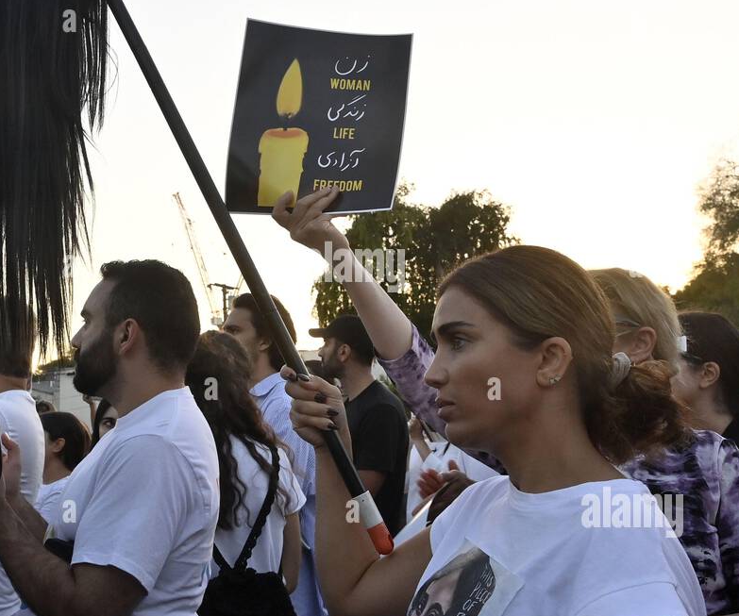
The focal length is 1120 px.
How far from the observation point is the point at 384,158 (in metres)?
3.12

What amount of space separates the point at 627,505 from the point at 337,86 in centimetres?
152

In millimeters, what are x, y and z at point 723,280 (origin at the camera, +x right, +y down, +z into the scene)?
(11712, -906, 37108)

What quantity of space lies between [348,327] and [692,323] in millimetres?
2793

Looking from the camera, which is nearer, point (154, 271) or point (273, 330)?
point (273, 330)

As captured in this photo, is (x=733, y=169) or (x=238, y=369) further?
(x=733, y=169)

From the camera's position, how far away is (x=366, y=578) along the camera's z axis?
2621 millimetres

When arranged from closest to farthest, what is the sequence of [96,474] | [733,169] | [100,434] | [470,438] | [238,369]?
[470,438]
[96,474]
[238,369]
[100,434]
[733,169]

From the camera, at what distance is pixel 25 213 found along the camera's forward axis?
2582 millimetres

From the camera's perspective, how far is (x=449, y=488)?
3207mm

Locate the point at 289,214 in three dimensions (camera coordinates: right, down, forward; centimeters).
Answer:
(-22, -25, 299)

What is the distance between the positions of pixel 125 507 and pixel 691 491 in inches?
59.0

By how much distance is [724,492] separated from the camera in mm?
2789

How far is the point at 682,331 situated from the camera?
3.62 m

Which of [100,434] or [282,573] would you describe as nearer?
[282,573]

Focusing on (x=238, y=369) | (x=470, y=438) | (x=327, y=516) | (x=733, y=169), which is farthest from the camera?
(x=733, y=169)

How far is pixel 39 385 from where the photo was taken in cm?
3803

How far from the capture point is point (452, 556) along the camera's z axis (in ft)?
7.38

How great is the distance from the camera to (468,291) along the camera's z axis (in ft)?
7.65

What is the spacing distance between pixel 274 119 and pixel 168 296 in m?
0.87

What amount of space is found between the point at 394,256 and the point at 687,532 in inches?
78.9

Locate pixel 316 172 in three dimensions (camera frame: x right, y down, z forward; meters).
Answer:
(-0.15, -0.38, 3.08)

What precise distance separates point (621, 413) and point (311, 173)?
3.86 ft
